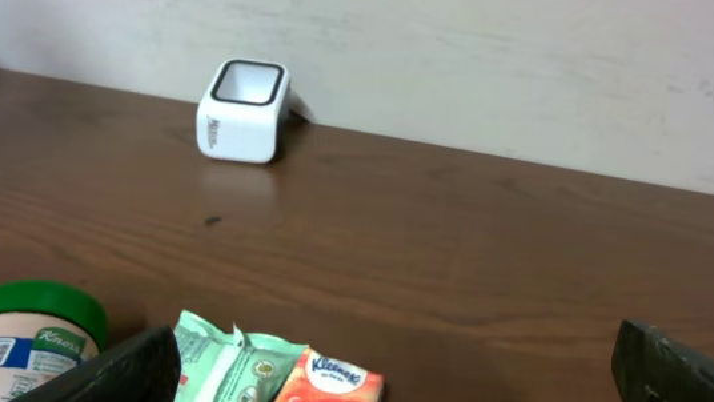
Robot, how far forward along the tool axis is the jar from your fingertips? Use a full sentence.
In the gripper's forward direction, the gap from the tips to the jar measures 9.3 centimetres.
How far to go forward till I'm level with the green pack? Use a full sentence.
Projected onto the approach axis, the distance from the fingertips to the green pack comes to 10.8 centimetres.
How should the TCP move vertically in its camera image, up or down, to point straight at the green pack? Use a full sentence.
For pointing at the green pack, the required shift in the wrist image is down.
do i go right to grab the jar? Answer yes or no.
No
